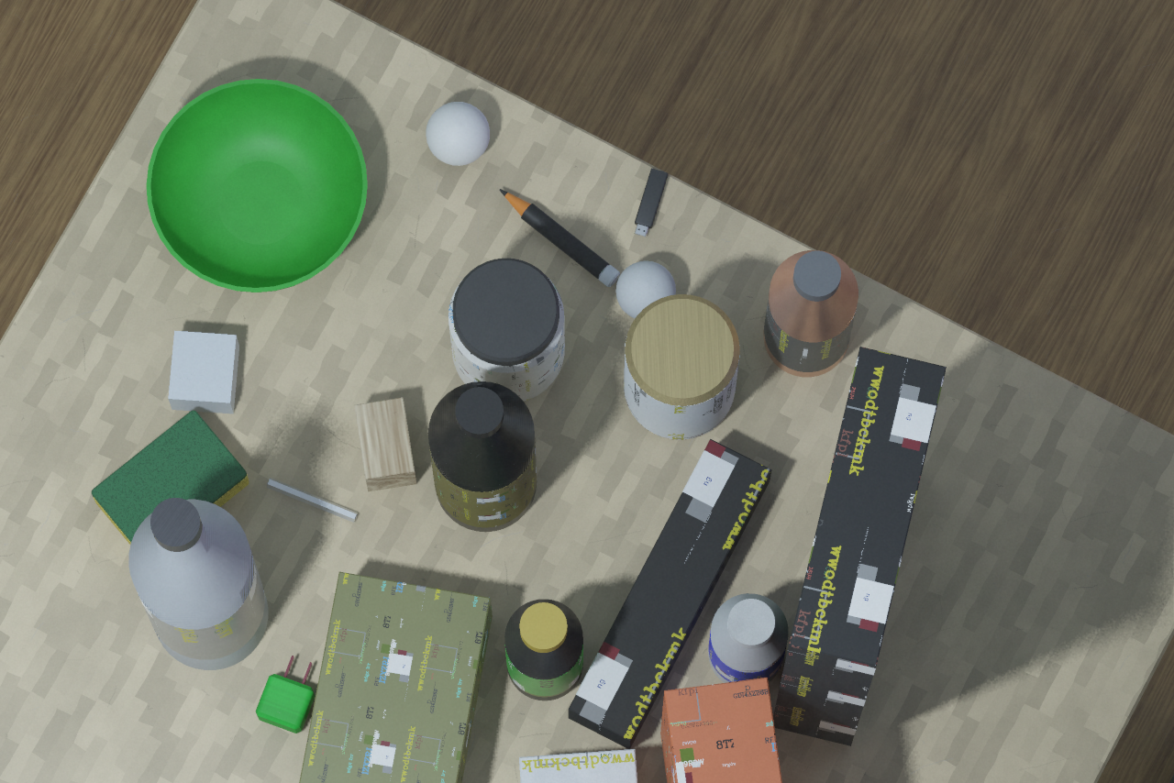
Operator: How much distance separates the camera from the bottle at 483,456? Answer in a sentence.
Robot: I'd say 3.24 meters.
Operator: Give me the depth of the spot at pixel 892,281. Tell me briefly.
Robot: About 4.35 meters.
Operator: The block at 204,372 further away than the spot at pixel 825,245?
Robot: Nope
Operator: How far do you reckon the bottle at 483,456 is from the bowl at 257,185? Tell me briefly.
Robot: Just about 0.32 meters.
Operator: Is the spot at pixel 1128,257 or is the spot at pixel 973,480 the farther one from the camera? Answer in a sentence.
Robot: The spot at pixel 1128,257 is further away.
